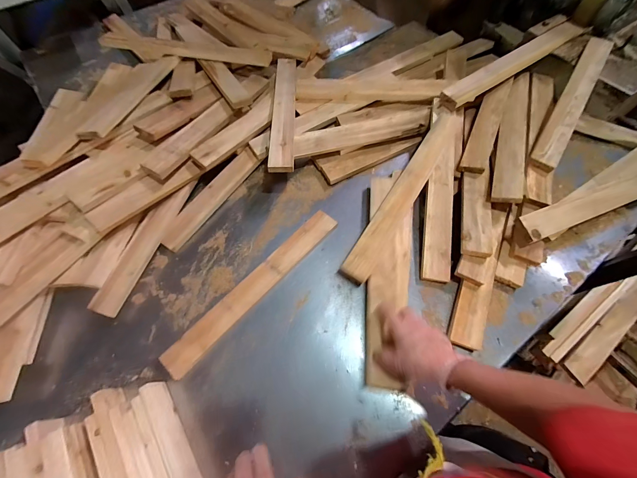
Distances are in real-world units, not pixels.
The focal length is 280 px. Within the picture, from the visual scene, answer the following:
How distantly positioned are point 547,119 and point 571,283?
46.7cm

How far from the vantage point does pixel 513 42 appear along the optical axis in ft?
3.333

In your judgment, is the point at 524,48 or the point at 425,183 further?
the point at 524,48

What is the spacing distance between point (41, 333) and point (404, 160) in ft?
3.208

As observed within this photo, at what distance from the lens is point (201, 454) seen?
52.0cm

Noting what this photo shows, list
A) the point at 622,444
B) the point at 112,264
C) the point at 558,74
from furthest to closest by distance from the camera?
the point at 558,74, the point at 112,264, the point at 622,444

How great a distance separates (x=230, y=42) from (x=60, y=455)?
4.010ft

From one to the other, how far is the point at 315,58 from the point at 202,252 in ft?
2.592

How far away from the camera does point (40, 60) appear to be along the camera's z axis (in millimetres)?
1078

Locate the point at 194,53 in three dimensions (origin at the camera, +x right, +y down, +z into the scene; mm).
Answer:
(-411, -613, 925)

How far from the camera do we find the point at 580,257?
685 mm

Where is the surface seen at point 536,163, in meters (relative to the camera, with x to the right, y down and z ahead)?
(0.569, -0.198, 0.730)

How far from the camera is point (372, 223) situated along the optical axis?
653mm

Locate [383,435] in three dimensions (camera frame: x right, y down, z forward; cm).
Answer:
(12.0, 36.2, 51.7)

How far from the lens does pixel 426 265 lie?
2.129 feet

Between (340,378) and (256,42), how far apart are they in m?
1.095

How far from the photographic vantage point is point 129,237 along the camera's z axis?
670mm

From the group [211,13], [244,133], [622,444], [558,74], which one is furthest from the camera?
[211,13]

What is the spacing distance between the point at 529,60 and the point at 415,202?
634mm

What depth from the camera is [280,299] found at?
24.66 inches

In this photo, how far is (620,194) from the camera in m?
0.713

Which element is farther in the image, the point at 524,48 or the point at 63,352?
the point at 524,48

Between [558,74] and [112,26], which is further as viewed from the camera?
[112,26]
